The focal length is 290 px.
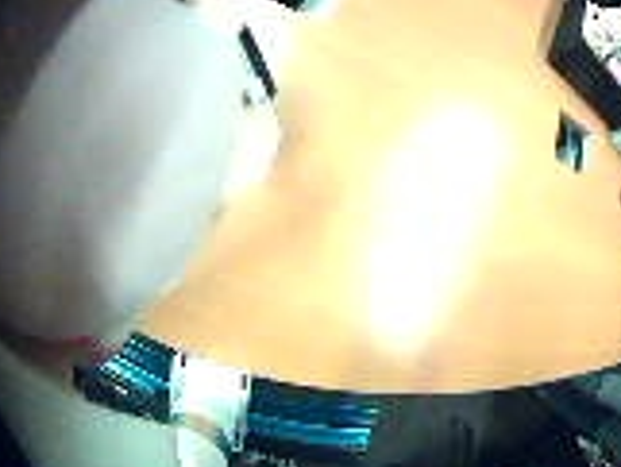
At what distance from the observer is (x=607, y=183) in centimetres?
51.3

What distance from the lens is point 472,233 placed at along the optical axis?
498 millimetres

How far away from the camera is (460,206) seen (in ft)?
1.634

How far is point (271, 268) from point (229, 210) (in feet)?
0.355

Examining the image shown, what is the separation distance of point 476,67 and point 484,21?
15.8cm

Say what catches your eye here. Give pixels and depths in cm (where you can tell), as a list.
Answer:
- white plush toy (94, 194)
- orange wooden tabletop (433, 187): 49.5 cm

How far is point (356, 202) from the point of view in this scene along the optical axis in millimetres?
491

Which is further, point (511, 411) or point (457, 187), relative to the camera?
point (511, 411)

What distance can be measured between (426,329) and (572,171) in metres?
0.552

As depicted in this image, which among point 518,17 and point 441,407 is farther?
point 441,407

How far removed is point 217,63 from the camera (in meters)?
0.368

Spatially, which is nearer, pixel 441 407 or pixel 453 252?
pixel 453 252

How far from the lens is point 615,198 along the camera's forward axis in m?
0.513

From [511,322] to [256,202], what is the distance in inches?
21.20

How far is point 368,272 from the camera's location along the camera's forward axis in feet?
1.618

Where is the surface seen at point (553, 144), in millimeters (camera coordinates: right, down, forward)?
(572, -209, 505)

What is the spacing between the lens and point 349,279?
49.2cm

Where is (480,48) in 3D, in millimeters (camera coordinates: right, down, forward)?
(349, -430, 497)
